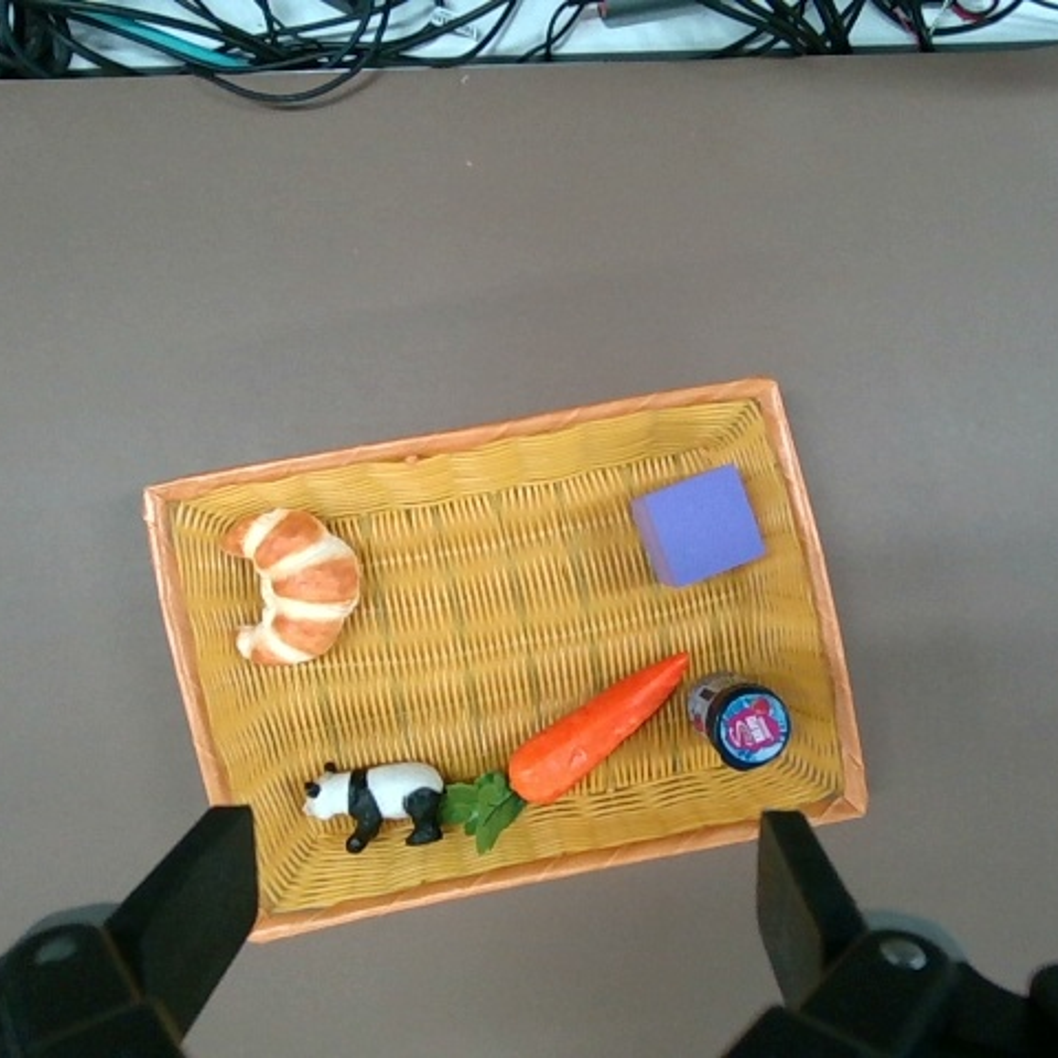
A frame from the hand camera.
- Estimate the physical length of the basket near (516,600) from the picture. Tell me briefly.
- Maybe 39.9 cm.
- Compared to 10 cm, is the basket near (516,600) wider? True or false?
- true
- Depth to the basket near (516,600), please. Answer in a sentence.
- The camera is 58.5 cm from the basket near (516,600).
